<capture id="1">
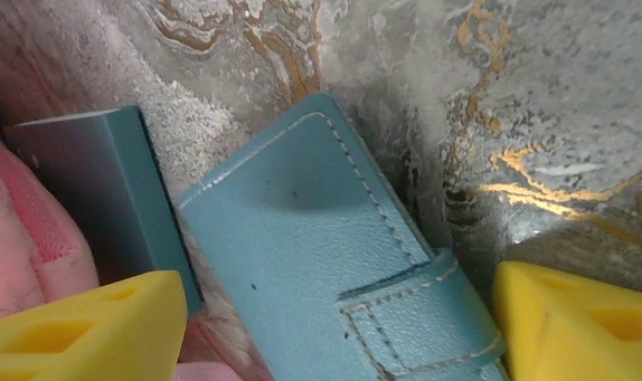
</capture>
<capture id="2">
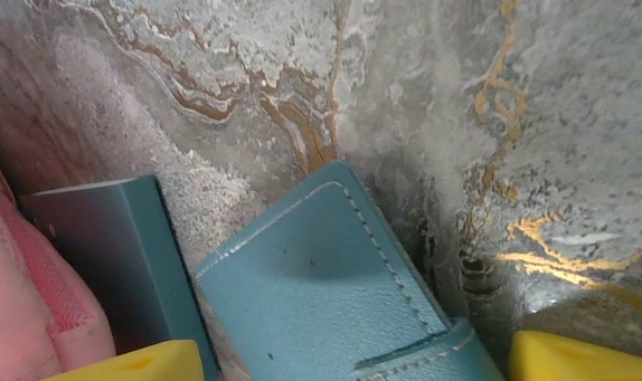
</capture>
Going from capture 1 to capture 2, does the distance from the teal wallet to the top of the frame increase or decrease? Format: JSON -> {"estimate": "increase"}
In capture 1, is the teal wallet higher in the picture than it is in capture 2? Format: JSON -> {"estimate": "yes"}
